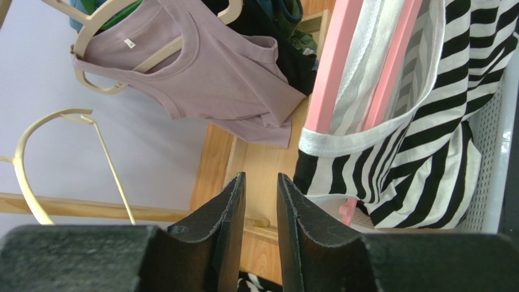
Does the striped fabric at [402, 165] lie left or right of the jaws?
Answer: right
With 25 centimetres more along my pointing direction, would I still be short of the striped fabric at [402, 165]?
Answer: no
